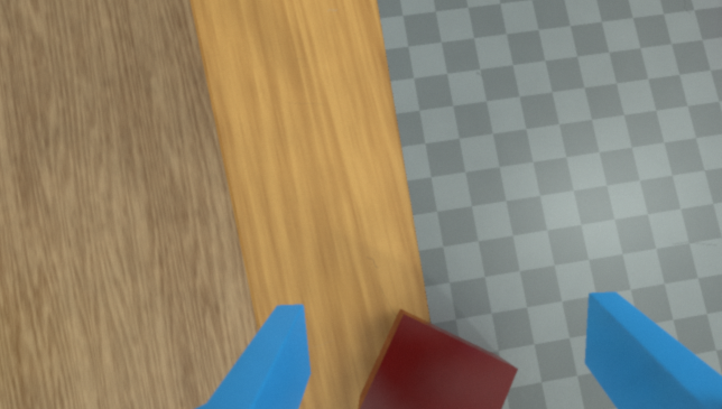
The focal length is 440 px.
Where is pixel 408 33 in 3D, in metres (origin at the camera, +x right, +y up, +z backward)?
(0.026, 0.089, -0.229)

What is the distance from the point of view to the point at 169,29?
3.540ft

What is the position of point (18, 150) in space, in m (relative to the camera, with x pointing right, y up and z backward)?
(-0.752, 0.119, -1.046)

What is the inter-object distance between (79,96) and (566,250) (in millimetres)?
1156

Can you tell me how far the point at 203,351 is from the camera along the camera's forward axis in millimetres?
962

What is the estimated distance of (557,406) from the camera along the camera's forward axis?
0.198m

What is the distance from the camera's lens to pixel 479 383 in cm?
17.5

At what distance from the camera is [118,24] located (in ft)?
3.562

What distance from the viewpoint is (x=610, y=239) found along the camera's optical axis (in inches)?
8.21

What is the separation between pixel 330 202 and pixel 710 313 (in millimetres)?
194

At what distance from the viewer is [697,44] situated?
0.730 feet

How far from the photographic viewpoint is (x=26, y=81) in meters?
1.071

